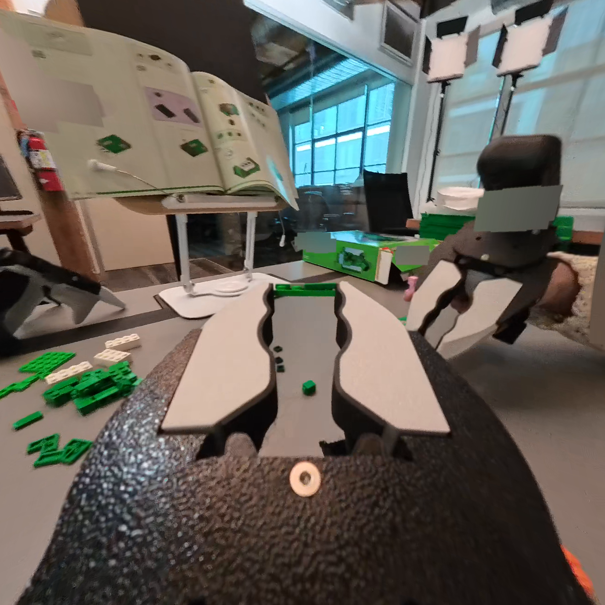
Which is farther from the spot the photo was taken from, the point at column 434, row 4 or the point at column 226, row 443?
point at column 434, row 4
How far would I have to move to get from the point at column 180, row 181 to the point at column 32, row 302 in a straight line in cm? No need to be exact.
24
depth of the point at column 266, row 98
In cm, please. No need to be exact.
50
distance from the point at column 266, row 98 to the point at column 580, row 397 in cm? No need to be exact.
64
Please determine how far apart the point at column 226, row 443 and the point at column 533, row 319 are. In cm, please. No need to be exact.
33
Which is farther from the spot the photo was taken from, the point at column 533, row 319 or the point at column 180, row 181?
point at column 180, row 181
